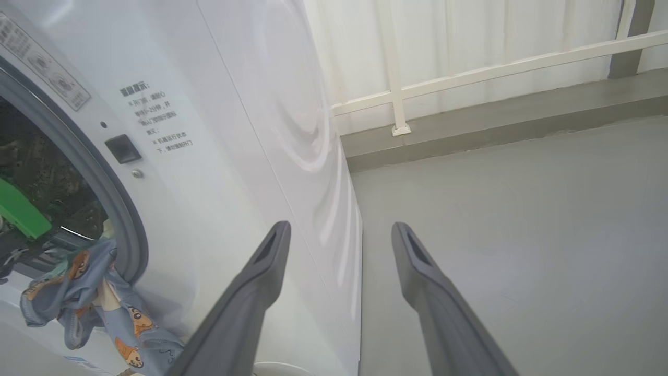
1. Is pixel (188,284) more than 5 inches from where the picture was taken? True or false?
True.
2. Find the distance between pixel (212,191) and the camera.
Approx. 7.9 inches.
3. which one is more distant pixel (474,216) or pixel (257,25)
Pixel (474,216).
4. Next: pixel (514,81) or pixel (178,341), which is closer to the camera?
Pixel (178,341).
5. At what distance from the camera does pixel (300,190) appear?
Approx. 12.0 inches.
